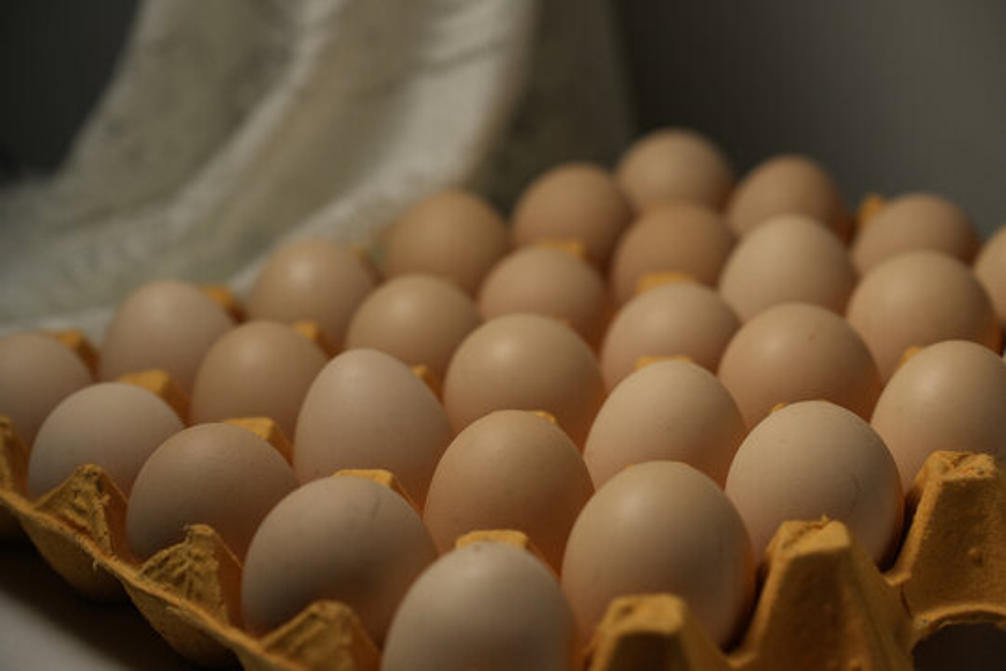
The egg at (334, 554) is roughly 44 mm across.
